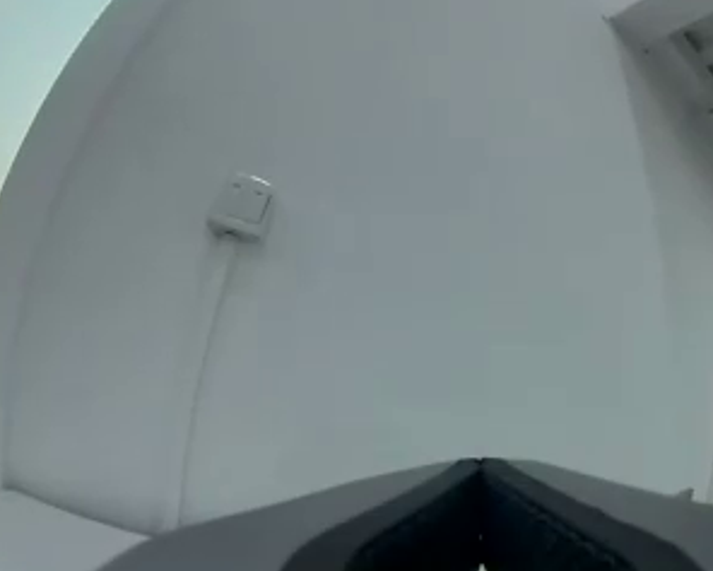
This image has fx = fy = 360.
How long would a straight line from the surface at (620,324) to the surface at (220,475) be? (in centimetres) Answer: Close to 98.0 cm.
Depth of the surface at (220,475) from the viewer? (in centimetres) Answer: Approximately 54.1 cm.
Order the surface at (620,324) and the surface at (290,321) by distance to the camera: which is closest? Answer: The surface at (290,321) is closer.
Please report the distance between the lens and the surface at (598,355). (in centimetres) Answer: 76.9 cm from the camera.
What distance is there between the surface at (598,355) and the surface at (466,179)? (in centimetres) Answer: roughly 56.7 cm
